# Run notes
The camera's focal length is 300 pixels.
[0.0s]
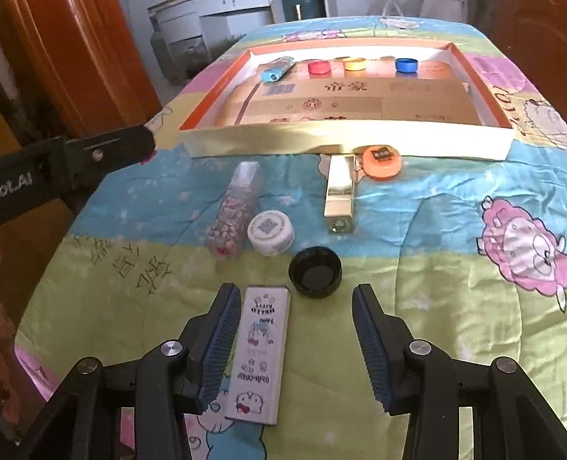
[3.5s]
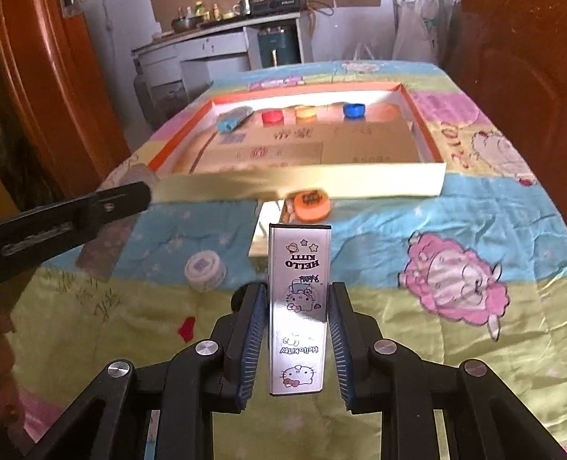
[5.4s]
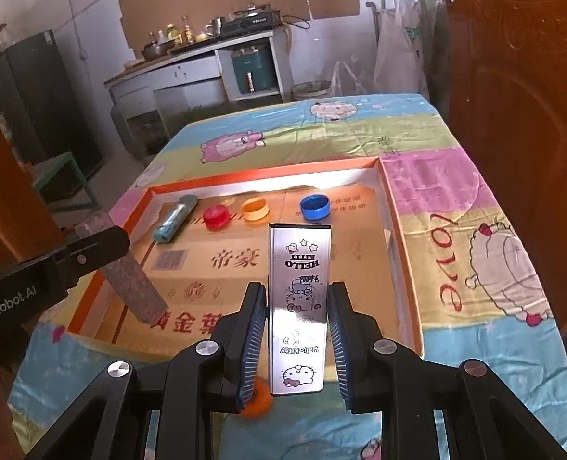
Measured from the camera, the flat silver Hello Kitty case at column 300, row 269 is 122 millimeters away.
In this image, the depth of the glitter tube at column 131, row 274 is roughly 167 millimeters.
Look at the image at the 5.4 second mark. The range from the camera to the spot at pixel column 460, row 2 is 556 millimeters.
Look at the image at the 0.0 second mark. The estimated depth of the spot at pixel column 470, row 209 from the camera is 179 millimeters.
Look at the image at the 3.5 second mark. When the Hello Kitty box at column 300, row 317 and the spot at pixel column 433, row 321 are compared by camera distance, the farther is the spot at pixel column 433, row 321.
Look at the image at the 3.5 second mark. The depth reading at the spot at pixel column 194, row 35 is 1488 millimeters.
